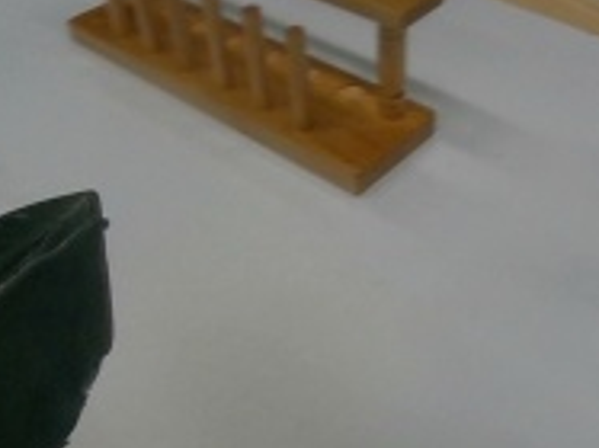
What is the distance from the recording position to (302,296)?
0.299 m

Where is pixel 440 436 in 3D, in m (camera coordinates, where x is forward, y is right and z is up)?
(0.248, 0.051, -0.076)

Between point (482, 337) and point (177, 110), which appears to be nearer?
point (482, 337)

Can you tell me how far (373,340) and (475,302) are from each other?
0.155 feet

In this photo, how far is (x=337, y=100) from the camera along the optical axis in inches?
14.73

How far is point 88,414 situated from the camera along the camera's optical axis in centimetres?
26.7

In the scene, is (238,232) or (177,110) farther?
(177,110)

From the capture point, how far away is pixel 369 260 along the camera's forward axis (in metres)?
0.311

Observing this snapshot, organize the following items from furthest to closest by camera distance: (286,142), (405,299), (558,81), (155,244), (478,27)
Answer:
(478,27)
(558,81)
(286,142)
(155,244)
(405,299)

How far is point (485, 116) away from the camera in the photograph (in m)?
0.382

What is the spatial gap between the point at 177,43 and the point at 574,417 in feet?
0.919

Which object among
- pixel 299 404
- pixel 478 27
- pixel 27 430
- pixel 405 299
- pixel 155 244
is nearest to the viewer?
pixel 27 430

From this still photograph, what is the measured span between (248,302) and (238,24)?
0.701 feet

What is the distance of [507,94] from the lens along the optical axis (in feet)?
1.300

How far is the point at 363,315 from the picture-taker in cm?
29.0

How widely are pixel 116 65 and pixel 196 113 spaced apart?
0.078 meters

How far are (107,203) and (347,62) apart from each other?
6.83 inches

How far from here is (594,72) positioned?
40.7 cm

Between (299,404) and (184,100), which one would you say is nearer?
(299,404)

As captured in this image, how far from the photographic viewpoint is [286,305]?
0.296 metres

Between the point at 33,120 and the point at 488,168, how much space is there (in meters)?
0.252

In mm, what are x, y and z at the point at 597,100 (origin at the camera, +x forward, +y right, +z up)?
(386, 174, 72)

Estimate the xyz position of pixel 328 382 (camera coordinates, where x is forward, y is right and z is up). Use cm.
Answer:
(26.9, 1.2, -6.0)
